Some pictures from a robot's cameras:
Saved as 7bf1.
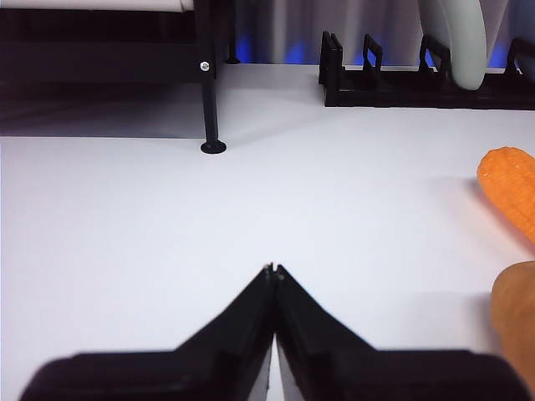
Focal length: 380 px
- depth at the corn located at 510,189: 12.2 in
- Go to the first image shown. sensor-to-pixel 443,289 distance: 10.5 in
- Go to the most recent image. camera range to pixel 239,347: 3.1 in
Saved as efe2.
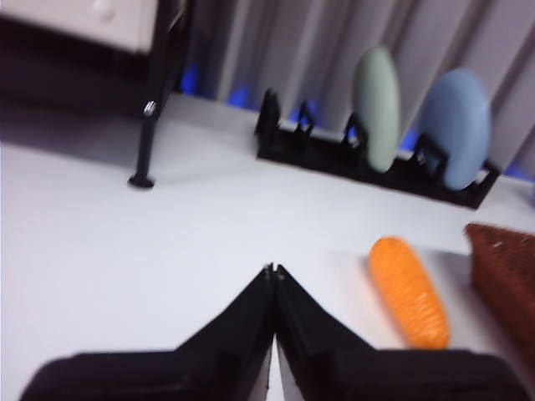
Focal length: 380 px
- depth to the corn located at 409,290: 13.6 in
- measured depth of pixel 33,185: 15.0 in
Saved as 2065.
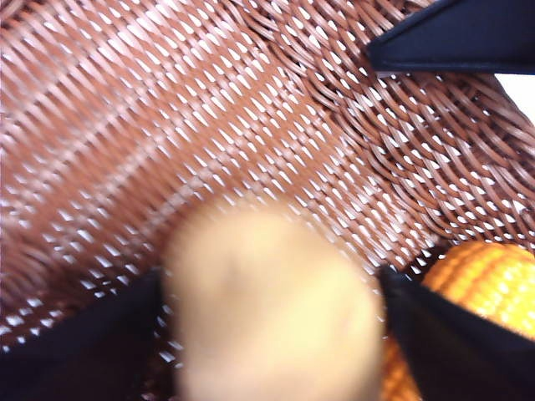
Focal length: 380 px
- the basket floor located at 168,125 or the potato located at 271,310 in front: the potato
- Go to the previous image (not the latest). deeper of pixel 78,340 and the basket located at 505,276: the basket located at 505,276
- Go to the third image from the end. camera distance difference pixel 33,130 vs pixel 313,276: 7.4 in
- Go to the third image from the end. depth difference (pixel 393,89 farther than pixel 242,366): 18.8 in
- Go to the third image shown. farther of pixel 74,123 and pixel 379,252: pixel 379,252
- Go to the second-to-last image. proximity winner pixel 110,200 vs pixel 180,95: pixel 110,200
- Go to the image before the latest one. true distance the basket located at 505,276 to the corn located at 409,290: 4.5 in
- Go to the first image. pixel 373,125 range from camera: 19.5 in
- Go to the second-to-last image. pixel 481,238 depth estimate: 17.4 in
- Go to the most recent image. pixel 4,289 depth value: 5.9 in
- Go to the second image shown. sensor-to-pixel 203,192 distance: 18.2 in
